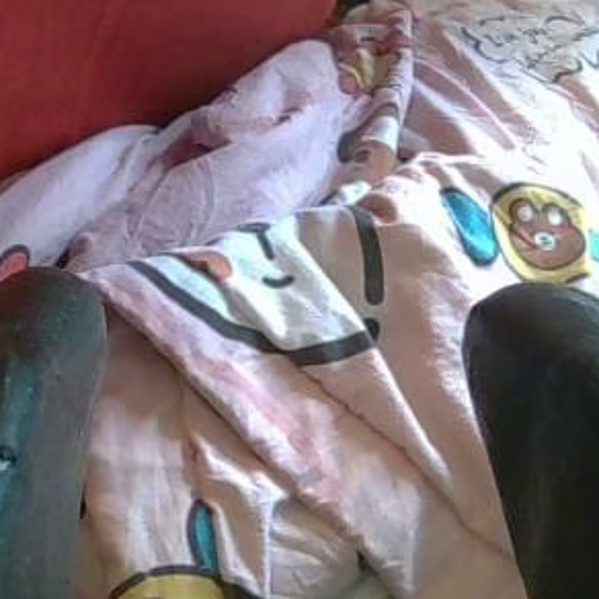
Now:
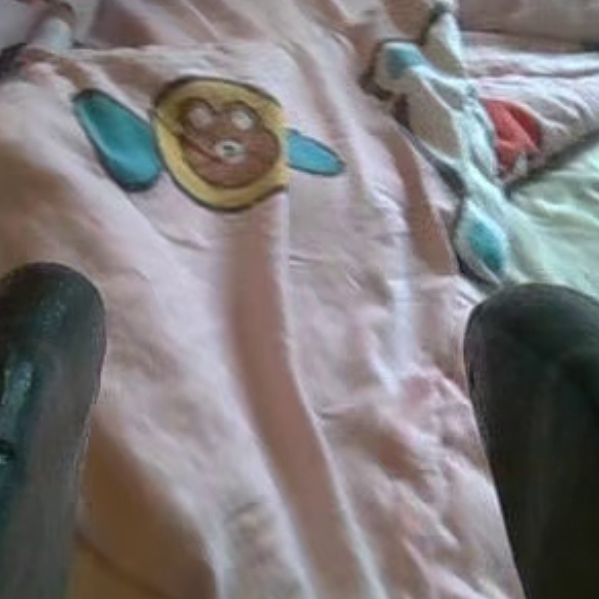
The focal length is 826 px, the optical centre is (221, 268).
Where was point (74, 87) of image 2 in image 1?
[440, 184]
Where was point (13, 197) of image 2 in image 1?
[409, 264]
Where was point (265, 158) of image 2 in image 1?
[573, 250]
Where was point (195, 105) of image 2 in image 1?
[523, 204]
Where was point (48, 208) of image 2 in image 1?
[434, 274]
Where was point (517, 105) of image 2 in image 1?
out of view
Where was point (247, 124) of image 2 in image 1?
[558, 221]
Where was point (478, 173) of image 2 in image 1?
out of view
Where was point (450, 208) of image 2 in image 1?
out of view
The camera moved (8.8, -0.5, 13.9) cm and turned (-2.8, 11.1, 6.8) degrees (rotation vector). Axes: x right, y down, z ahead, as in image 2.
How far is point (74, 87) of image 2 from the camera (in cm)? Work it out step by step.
Same point in image 1: (440, 184)
Lens distortion: small
With the camera's turn undone = (440, 184) rotated by (2.8, -11.1, -6.8) degrees = (263, 131)
Disparity in x = 263 − 74 = 189 px
Pixels from centre = 263 − 221 = 42 px
Depth = (focal length × move right − pixels from centre × move ahead) ÷ disparity = (826 × 8.8 − 42 × 13.9) ÷ 189 = (7268.8 − 583.8) ÷ 189 = 6685 ÷ 189 = 35.4 cm
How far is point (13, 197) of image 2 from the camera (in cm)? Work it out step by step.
Same point in image 1: (409, 264)
Lens distortion: small
With the camera's turn undone = (409, 264) rotated by (2.8, -11.1, -6.8) degrees = (242, 212)
Disparity in x = 242 − 13 = 229 px
Pixels from centre = 242 − 221 = 21 px
Depth = (focal length × move right − pixels from centre × move ahead) ÷ disparity = (826 × 8.8 − 21 × 13.9) ÷ 229 = (7268.8 − 291.9) ÷ 229 = 6976.9 ÷ 229 = 30.5 cm
